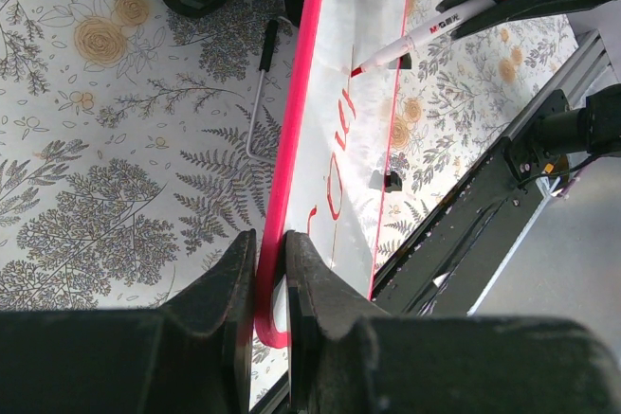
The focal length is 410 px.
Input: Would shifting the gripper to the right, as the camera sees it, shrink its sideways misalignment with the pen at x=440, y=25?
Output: Yes
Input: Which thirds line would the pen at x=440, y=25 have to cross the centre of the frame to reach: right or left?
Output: Left
